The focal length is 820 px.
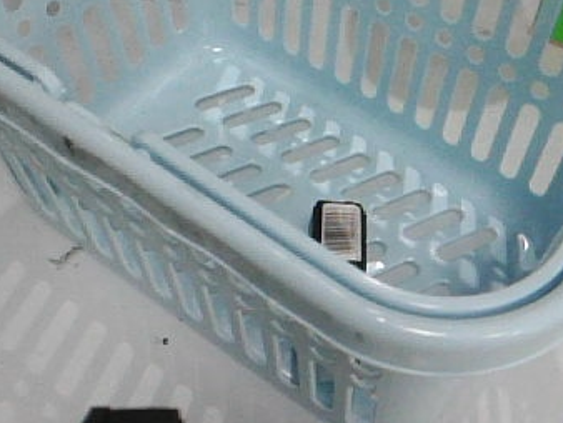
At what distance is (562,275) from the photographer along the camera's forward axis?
23.0 cm

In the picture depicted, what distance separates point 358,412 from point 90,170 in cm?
16.3

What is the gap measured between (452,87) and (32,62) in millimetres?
228

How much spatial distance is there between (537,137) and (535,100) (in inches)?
0.88

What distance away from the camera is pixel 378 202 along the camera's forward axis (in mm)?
464

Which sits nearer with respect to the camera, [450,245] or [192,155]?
[450,245]

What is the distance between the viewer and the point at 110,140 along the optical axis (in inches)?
10.11

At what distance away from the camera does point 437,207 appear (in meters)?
0.463

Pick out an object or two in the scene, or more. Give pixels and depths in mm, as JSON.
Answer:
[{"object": "basket", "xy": [497, 338], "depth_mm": 218}]

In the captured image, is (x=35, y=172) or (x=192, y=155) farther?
(x=192, y=155)

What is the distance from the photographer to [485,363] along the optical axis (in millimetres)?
226

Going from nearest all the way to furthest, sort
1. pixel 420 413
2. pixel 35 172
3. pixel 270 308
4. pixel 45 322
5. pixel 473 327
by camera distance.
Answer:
1. pixel 473 327
2. pixel 270 308
3. pixel 420 413
4. pixel 35 172
5. pixel 45 322

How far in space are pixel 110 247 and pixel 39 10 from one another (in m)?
0.119

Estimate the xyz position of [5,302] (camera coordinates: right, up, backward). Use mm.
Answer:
(-141, -47, -437)

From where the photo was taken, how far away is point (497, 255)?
1.458 feet

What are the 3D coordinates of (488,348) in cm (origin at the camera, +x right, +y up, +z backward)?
(5.7, -3.8, -22.0)

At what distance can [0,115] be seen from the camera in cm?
28.5

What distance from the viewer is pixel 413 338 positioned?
21.9 centimetres
